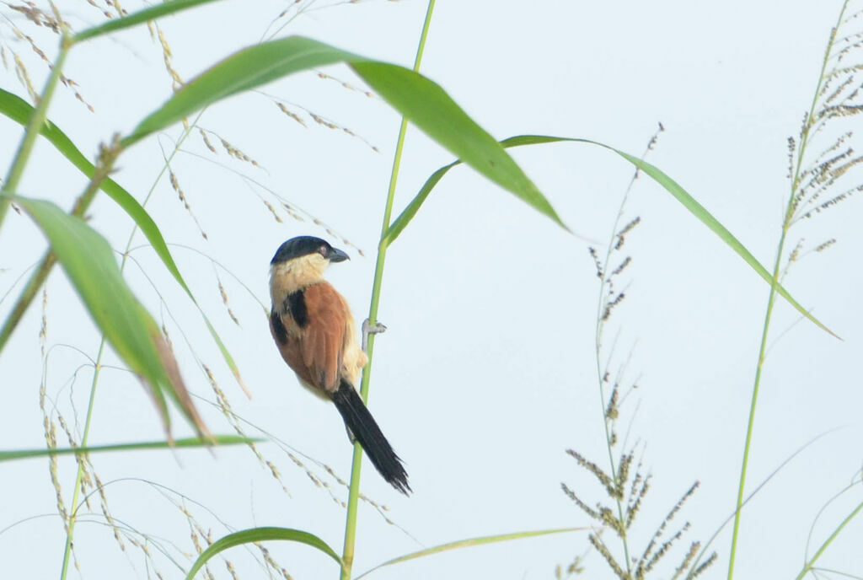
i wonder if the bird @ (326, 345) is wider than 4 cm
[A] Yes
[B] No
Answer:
[A]
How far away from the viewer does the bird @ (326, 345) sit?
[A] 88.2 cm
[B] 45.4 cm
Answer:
[A]
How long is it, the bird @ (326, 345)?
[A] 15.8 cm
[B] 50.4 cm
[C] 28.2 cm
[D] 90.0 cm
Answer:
[A]
